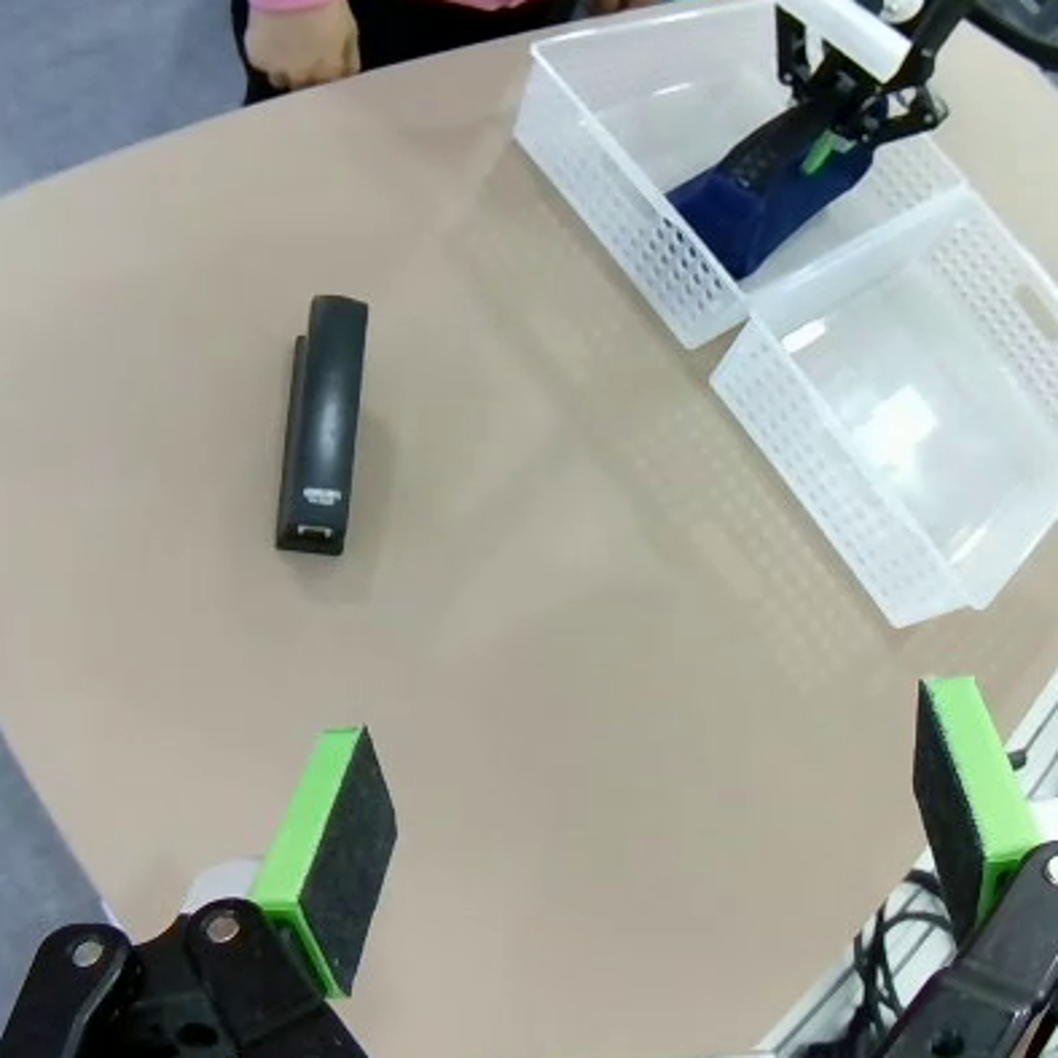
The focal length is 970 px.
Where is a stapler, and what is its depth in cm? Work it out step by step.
Location: (320, 422)
Edge pixels: (309, 550), (335, 297)
Size in the image = √((335 − 309)² + (550 − 297)²) = 254 px
Real size ≈ 12.0 cm
Distance from the camera = focal length × real size ÷ size in the image = 970 × 12.0 ÷ 254 = 45.8 cm
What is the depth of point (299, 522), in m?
0.43
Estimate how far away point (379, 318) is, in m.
0.53
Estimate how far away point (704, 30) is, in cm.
67.3
